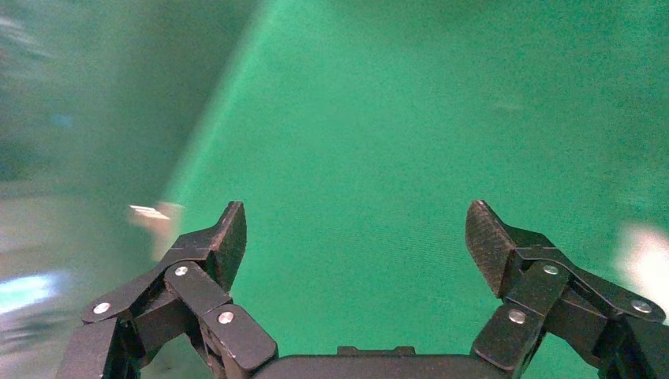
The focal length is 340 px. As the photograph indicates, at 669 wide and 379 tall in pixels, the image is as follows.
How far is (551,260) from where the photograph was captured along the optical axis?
4.30 inches

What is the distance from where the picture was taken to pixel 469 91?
182 mm

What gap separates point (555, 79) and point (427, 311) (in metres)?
0.15

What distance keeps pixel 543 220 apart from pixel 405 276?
8.5 cm

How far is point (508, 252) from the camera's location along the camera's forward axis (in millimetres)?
117

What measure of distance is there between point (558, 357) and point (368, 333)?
0.370 feet

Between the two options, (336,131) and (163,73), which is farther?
(163,73)

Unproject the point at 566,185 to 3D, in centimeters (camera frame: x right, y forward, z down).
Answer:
(11.4, 16.8, -0.4)

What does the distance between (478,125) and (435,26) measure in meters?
0.06

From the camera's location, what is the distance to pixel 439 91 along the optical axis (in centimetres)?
19.0

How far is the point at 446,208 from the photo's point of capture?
0.20m

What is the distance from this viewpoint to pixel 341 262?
0.24 meters

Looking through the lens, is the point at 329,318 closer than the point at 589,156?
No

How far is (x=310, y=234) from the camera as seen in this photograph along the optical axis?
9.95 inches

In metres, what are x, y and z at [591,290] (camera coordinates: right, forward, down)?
(0.073, 0.098, 0.028)

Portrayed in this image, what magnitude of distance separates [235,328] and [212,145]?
0.24 meters

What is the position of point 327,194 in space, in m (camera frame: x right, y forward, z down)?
(-0.006, 0.240, 0.001)

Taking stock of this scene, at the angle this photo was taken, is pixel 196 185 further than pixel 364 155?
Yes

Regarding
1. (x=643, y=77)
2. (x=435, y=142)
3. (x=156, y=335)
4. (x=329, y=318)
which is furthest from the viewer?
(x=329, y=318)

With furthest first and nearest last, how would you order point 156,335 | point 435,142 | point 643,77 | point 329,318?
point 329,318 → point 435,142 → point 643,77 → point 156,335

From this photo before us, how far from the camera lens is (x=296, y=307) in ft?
0.89

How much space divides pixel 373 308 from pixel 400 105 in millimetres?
135

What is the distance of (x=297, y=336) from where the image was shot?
27.5 cm
